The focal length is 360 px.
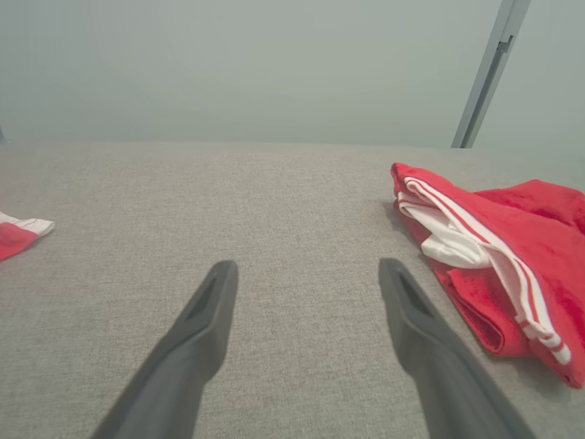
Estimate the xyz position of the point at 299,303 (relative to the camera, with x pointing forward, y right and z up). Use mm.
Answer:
(228, 4, -53)

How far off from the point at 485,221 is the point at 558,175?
0.999 ft

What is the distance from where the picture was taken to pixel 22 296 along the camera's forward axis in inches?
8.53

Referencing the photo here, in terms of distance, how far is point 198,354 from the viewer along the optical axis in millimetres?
76

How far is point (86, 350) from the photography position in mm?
193

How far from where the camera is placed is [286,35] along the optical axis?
0.67 m

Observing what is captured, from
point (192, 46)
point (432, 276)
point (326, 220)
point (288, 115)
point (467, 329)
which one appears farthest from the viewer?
point (288, 115)

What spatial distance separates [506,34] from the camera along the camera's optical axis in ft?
2.39

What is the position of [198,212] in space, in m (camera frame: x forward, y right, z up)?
(0.300, -0.076, 0.005)

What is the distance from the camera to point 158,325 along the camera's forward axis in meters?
0.21

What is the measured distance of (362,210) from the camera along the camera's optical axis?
1.051ft

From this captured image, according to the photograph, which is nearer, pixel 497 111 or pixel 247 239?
pixel 247 239

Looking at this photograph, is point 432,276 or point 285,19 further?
point 285,19

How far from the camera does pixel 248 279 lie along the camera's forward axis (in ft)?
0.79

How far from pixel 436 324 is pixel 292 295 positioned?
0.16 m

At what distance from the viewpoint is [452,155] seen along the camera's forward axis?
0.47 m

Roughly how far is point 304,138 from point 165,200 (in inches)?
20.52

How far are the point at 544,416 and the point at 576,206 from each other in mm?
216

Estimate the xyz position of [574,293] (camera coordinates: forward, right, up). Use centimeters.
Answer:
(21.6, 17.8, -4.7)

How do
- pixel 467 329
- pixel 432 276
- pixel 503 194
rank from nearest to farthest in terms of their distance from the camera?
pixel 467 329
pixel 432 276
pixel 503 194

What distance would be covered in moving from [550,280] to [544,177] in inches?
11.39

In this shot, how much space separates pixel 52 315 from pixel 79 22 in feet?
1.91

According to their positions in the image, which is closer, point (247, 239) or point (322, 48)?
point (247, 239)
